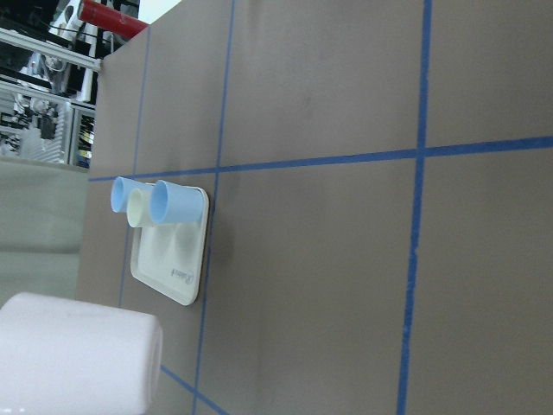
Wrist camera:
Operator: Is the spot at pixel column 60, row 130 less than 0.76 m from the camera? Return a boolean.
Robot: false
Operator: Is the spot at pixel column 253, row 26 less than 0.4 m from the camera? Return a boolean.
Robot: false
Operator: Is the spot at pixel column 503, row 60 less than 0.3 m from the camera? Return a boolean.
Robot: false
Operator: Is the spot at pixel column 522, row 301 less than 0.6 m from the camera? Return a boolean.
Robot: true
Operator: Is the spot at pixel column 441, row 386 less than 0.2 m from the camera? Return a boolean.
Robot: false
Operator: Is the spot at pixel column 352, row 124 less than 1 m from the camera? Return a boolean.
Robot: true
